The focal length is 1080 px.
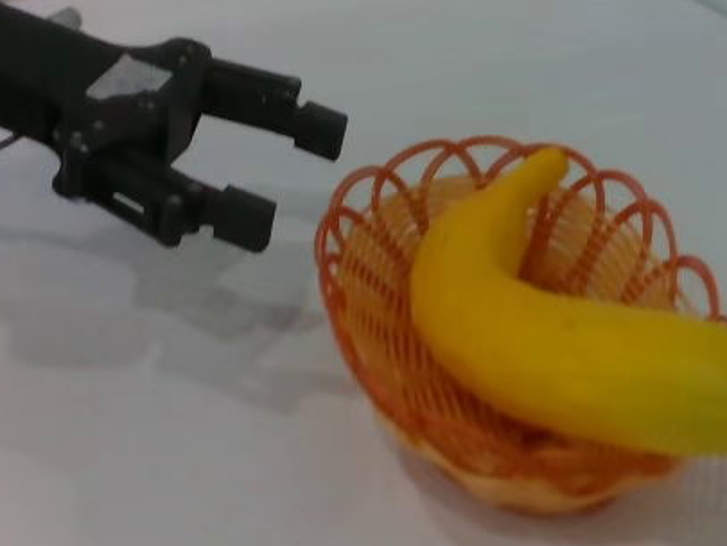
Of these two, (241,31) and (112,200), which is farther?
(241,31)

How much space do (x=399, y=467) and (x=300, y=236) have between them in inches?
5.65

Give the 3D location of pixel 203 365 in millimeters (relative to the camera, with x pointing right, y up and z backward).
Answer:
(-56, -33, -392)

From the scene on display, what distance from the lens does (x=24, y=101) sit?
1.215 feet

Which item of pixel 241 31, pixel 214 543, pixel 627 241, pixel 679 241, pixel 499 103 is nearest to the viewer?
pixel 214 543

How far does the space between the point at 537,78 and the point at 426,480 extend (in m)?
0.297

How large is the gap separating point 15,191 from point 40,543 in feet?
0.725

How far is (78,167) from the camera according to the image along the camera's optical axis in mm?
344

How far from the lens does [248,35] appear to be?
643mm

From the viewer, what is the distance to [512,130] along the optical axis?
0.524 m

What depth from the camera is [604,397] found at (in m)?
0.277

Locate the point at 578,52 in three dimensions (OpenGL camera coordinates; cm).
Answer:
(11.9, 12.2, -59.4)

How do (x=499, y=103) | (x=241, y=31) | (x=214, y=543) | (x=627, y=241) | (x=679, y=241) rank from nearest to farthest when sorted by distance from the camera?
(x=214, y=543) → (x=627, y=241) → (x=679, y=241) → (x=499, y=103) → (x=241, y=31)

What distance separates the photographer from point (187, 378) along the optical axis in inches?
15.22

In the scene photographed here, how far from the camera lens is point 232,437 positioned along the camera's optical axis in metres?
0.360

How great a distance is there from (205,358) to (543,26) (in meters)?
0.334

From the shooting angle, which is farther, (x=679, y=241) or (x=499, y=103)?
(x=499, y=103)

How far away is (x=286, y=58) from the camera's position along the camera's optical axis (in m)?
0.612

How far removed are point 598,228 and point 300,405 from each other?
123 millimetres

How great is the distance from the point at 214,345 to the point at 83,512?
8.2cm

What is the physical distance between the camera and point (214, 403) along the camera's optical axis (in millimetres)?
375

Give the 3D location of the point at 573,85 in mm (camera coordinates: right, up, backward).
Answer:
(110, 98, -559)

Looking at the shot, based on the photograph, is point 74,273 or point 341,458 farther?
point 74,273
